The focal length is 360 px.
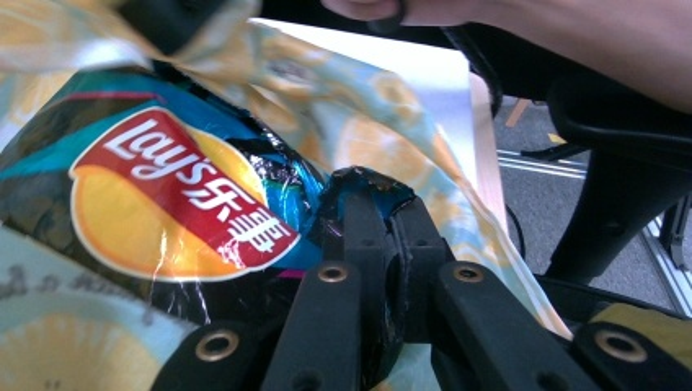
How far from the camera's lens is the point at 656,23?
217 millimetres

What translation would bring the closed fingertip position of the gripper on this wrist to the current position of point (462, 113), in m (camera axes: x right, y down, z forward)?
(0.093, -0.080, 0.197)

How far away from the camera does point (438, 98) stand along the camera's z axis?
0.320m

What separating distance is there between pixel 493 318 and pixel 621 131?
0.285 meters

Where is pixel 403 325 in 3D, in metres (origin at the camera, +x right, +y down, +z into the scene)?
(0.014, 0.031, 0.085)

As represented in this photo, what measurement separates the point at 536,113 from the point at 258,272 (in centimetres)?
157.9

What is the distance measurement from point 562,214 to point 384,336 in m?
1.241

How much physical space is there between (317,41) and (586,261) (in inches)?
15.42

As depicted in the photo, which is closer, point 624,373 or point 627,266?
point 624,373

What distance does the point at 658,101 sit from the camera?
0.275 m

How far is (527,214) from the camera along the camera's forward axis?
1117 mm

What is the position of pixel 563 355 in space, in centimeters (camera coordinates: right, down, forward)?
(3.3, 2.4, 5.3)

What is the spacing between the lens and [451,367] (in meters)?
0.073

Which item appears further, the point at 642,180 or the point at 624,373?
the point at 642,180

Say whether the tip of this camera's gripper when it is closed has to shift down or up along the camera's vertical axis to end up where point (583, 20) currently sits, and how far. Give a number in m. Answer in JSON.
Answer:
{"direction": "up", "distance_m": 0.118}

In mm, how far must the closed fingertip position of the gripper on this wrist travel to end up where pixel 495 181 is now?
186

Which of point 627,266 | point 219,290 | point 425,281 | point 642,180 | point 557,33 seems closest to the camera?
point 425,281

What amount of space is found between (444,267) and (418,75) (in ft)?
0.970

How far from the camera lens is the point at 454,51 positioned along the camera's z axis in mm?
370

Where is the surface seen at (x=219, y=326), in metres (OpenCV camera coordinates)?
(-0.023, 0.023, 0.063)

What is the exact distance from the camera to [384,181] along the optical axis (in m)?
0.125

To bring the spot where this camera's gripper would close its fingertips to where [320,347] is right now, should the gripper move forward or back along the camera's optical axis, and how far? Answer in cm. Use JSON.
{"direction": "back", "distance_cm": 5.8}

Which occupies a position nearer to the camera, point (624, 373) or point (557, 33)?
point (624, 373)

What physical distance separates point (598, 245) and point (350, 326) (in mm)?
432

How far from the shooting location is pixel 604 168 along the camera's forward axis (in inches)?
12.79

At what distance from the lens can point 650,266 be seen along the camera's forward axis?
3.345ft

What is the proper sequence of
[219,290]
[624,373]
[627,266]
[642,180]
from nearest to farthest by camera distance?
1. [624,373]
2. [219,290]
3. [642,180]
4. [627,266]
